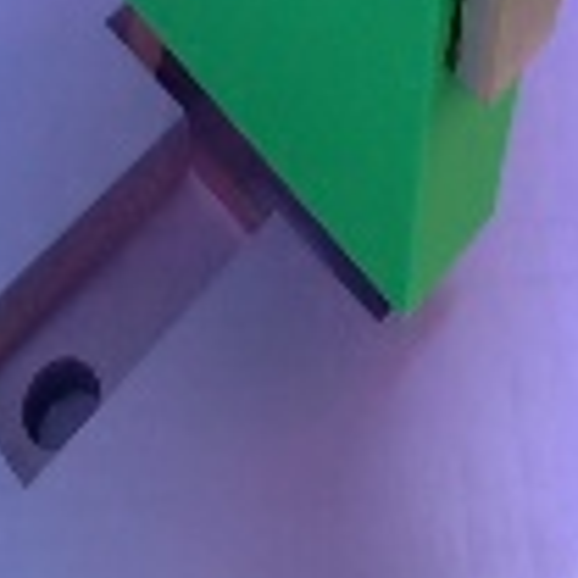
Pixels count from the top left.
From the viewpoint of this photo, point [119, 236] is 240mm away.
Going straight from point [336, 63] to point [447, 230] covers 38mm.
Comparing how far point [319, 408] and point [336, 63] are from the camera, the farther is point [319, 408].
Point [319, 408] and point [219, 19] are 69mm apart.
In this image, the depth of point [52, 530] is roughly 192mm.
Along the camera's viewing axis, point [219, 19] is 186mm out.
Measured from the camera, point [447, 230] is 177mm away.
